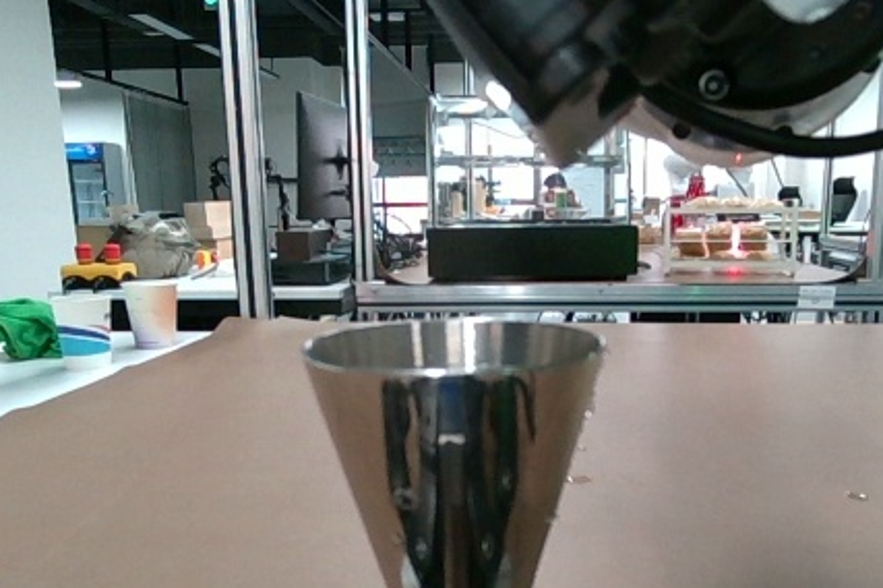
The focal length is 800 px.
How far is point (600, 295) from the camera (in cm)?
177.1
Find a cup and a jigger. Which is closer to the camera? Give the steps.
Cup: pixel (85, 311), depth ≈ 96.9 cm
Jigger: pixel (453, 415), depth ≈ 10.8 cm
Depths: 10.8 < 96.9
Closer to the camera: jigger
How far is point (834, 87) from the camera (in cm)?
24.0
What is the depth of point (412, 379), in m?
0.106
